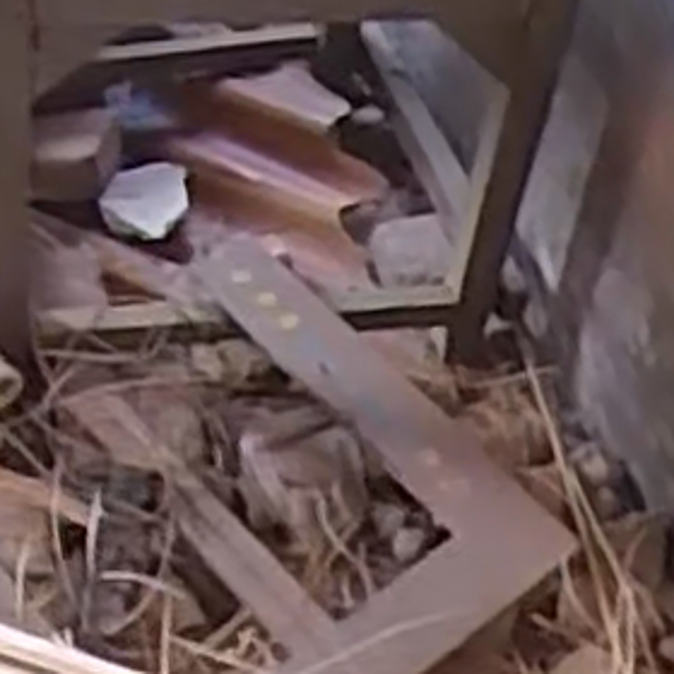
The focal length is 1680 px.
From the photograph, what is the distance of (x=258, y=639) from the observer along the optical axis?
1.153m

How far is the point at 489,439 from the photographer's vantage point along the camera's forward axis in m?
1.310

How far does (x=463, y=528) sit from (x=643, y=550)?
0.479 ft

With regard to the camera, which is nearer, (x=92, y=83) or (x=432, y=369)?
(x=432, y=369)

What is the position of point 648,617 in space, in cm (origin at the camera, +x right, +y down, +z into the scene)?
(22.3, 20.0, 120.3)

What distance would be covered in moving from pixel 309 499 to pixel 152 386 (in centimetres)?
15.9

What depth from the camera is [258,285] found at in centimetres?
135.1

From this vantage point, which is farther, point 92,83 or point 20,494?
point 92,83

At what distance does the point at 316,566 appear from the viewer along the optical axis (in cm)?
124.2

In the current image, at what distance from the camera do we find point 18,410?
1278 mm

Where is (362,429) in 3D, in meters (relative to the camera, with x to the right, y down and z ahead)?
(0.019, 0.070, 1.268)

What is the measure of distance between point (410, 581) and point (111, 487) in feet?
0.729

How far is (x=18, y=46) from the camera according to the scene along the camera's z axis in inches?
44.27

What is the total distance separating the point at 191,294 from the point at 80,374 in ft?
0.393

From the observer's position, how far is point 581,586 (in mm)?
1201

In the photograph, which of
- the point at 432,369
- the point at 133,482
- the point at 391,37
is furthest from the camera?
the point at 391,37

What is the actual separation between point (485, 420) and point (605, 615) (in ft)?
0.703

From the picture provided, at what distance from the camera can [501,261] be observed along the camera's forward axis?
134.3 centimetres

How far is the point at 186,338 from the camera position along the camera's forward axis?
4.482 feet

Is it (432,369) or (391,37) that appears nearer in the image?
(432,369)

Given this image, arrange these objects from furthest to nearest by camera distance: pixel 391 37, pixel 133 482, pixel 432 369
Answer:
pixel 391 37, pixel 432 369, pixel 133 482

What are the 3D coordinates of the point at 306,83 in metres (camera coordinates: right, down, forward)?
(-0.028, -0.237, 1.558)

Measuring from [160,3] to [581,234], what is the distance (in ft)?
1.349
